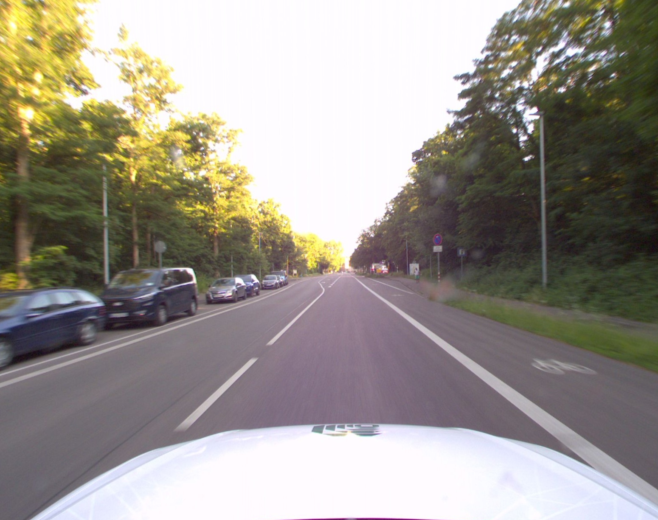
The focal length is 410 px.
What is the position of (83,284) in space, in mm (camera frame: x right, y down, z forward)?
(-15648, 1548, 26739)

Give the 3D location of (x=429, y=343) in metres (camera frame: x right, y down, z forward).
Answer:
(2.14, 1.76, 8.70)

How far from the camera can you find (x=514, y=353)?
7520mm

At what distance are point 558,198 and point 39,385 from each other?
870 inches

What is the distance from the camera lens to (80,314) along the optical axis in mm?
10098

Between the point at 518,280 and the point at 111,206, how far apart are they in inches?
1004

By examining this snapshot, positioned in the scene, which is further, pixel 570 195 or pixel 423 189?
pixel 423 189

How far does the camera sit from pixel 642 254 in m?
16.1

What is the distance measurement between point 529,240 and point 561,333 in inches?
725

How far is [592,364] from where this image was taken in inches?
262

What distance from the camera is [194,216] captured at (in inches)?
1892

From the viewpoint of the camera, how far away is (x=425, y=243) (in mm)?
37233

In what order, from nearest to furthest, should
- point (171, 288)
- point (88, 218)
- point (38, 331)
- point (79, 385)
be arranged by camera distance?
1. point (79, 385)
2. point (38, 331)
3. point (171, 288)
4. point (88, 218)

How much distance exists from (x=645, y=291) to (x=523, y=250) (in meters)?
13.4

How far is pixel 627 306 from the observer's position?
12380 mm

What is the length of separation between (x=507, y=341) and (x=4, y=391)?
355 inches

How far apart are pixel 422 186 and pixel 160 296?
26.7 m

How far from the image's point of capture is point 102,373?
6.98m

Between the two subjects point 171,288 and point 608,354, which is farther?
point 171,288

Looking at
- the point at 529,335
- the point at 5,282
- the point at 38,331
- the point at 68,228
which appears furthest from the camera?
the point at 68,228

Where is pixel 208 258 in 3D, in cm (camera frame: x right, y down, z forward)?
(-1251, -16, 4323)

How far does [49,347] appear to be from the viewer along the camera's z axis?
29.6 feet

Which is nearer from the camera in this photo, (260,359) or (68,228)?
(260,359)
